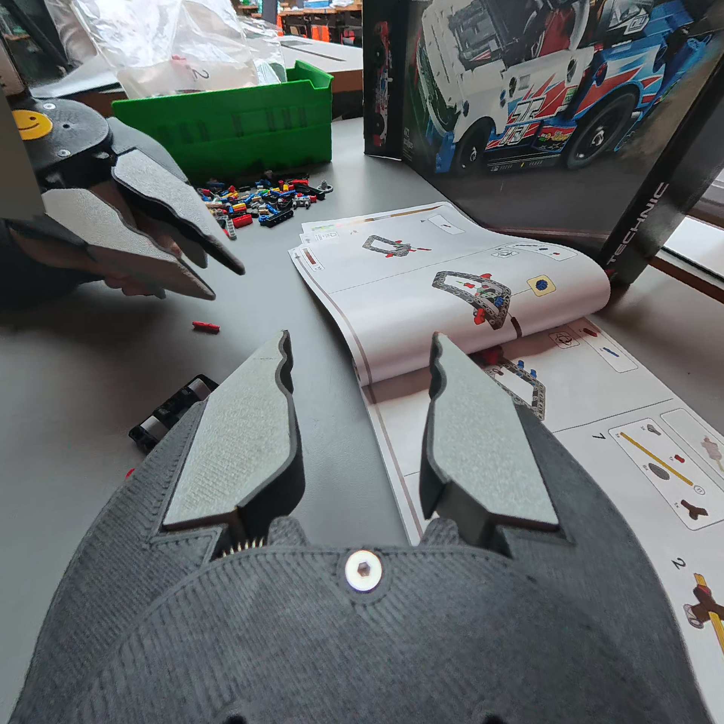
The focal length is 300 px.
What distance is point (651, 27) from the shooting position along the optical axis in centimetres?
17.2

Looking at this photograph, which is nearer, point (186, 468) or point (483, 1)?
point (186, 468)

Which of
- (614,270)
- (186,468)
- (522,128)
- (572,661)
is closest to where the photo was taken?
(572,661)

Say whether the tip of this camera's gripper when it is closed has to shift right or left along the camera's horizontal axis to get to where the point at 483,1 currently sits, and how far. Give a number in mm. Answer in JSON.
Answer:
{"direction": "right", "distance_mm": 110}

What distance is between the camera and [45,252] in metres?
0.195

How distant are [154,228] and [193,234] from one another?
63 mm

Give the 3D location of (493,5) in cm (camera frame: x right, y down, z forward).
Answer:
(11.5, -31.2, 26.6)

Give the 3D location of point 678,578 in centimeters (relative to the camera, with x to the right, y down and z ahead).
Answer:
(14.1, 9.7, 13.6)

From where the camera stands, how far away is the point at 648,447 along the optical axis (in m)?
0.175

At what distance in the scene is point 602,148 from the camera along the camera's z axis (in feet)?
0.698

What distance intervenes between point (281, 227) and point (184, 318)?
168 mm

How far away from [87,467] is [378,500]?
0.574 feet

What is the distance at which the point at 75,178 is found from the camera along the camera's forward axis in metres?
0.181

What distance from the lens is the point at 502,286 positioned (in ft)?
0.687

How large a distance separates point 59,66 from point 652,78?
10.704 ft

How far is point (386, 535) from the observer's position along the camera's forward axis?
0.506 feet

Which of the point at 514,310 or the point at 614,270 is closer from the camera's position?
the point at 514,310

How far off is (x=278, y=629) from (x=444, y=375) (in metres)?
0.079

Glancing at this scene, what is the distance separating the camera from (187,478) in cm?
6.9

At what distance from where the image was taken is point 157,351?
24.2 cm

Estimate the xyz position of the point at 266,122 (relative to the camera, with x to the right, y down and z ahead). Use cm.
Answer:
(-13.5, -33.8, 42.8)

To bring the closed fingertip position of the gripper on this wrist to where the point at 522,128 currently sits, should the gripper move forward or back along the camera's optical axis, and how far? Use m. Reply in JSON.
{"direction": "forward", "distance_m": 0.118}

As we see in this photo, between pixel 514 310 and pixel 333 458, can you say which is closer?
pixel 333 458

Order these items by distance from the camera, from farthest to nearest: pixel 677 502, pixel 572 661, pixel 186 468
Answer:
pixel 677 502 > pixel 186 468 > pixel 572 661

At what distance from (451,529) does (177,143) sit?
0.549 meters

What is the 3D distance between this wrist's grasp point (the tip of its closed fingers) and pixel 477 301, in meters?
0.095

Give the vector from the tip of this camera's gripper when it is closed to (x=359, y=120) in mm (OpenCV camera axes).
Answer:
(-4, -506, 501)
